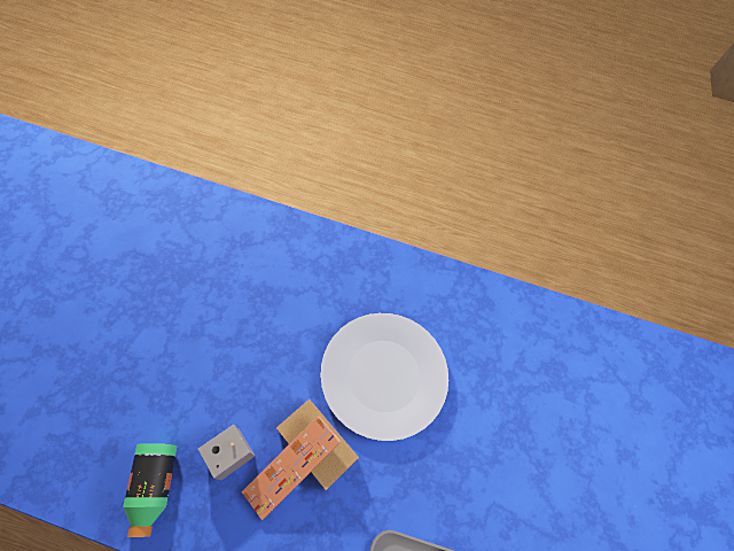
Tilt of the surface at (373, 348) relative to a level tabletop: 1°
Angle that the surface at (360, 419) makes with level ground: 21°
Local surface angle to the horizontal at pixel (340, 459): 0°
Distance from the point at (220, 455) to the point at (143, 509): 12 centimeters
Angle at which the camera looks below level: 62°
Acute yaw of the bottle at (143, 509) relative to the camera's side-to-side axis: 89°
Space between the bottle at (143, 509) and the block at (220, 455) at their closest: 4 centimeters
